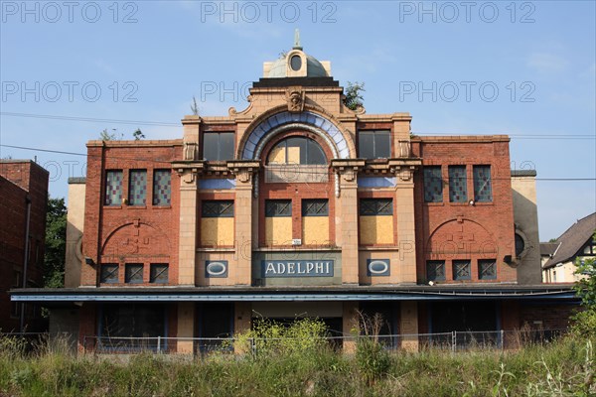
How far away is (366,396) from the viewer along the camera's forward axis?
2120 cm

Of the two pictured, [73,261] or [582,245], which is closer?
[73,261]

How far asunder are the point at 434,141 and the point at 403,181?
2.72m

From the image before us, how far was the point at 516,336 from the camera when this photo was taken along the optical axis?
3027 centimetres

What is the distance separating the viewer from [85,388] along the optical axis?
22.1 meters

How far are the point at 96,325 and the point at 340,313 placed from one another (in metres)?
11.5

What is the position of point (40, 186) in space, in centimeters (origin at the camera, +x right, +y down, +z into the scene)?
(-1476, -71, 4341)

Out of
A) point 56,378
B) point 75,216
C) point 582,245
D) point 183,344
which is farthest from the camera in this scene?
point 582,245

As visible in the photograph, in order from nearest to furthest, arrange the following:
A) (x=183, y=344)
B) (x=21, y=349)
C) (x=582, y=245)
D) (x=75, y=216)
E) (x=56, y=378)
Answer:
(x=56, y=378) < (x=21, y=349) < (x=183, y=344) < (x=75, y=216) < (x=582, y=245)

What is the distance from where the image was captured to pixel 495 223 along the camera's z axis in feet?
121

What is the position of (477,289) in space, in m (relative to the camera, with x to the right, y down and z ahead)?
(7.90, 4.01, 33.41)

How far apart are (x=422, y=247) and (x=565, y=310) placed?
740cm

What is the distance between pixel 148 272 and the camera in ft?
120

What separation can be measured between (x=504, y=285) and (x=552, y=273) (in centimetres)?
2983

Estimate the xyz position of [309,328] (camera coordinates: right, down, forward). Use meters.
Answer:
(0.47, 5.29, 30.94)

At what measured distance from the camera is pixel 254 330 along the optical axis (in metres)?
33.8

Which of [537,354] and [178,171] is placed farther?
[178,171]

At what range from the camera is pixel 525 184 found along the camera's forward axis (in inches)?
1636

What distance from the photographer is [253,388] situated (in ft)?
71.8

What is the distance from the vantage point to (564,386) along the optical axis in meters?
14.9

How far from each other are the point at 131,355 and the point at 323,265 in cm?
1317

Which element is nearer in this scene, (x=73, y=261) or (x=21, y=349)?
(x=21, y=349)

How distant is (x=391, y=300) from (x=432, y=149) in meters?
8.05
